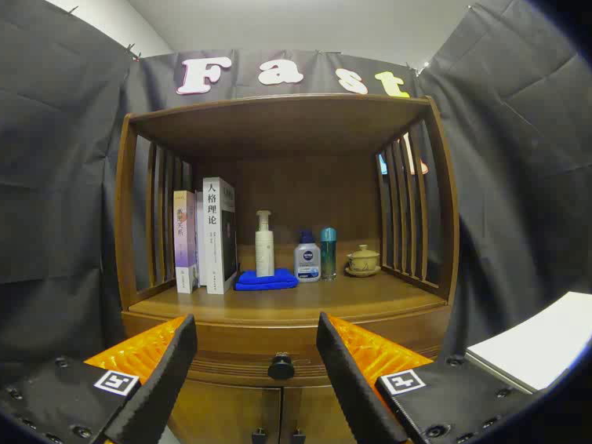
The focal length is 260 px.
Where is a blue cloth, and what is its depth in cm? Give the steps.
Pixel: (281, 282)
Endpoints: (236, 282), (295, 277)
Size in pixels = √((295 − 236)² + (282 − 277)²) = 59 px
Actual size ≈ 12.3 cm
Distance from the camera = focal length × actual size ÷ size in pixels = 260 × 12.3 ÷ 59 = 54.2 cm
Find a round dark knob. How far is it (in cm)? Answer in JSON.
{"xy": [281, 368], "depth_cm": 29.3}
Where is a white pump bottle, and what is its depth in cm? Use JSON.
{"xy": [264, 236], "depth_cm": 58.4}
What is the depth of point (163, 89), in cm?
107.6
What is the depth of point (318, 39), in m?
1.38
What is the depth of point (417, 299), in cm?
35.3
